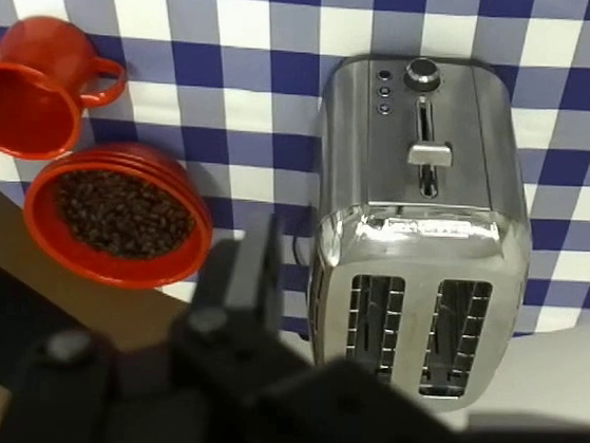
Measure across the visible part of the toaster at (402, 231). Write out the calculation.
True span ≈ 14.2 cm
Opposite edges: (316, 225), (530, 241)
Apparent span = √((530 − 316)² + (241 − 225)²) = 215 px
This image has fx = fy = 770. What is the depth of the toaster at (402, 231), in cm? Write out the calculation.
Depth = focal length × true span ÷ apparent span = 770 × 14.2 ÷ 215 = 50.9 cm
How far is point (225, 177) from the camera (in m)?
0.723
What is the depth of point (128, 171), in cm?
63.4
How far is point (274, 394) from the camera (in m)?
0.094
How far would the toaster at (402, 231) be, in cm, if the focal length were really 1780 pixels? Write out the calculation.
Depth = focal length × true span ÷ apparent span = 1780 × 14.2 ÷ 215 = 117.6 cm
